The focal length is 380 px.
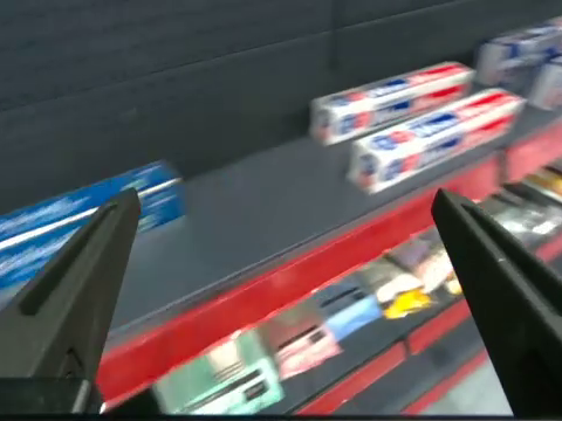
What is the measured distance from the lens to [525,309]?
0.085 meters

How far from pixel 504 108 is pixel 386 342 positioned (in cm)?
46.4

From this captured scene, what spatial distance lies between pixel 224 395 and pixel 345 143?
418 mm

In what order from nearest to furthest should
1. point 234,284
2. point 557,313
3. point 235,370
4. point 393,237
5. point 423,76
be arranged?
1. point 557,313
2. point 234,284
3. point 393,237
4. point 423,76
5. point 235,370

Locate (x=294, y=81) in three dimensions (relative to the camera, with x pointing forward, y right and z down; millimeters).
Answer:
(582, 20, -192)

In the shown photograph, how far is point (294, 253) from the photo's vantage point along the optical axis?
1.075ft

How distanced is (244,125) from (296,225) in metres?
0.187

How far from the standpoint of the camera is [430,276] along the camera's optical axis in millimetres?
777

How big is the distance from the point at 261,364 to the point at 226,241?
356mm

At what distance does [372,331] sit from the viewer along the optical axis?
0.732 metres

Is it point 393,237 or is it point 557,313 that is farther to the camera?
point 393,237

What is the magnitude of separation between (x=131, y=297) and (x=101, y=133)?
0.262 m

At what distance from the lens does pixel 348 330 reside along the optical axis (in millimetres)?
716

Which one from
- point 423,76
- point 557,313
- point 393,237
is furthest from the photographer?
point 423,76

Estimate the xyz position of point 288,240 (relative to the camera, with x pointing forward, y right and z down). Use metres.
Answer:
(0.338, 0.007, 0.026)

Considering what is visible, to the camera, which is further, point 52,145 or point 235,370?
point 235,370

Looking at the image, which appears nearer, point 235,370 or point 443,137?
point 443,137

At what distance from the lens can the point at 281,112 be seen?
0.507 meters

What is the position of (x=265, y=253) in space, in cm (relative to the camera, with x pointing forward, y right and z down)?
(32.8, -1.3, 3.6)

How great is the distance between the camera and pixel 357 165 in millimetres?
387

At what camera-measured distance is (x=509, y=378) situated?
91 millimetres

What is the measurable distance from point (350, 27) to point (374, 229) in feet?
1.326

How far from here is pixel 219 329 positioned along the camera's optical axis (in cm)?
29.6
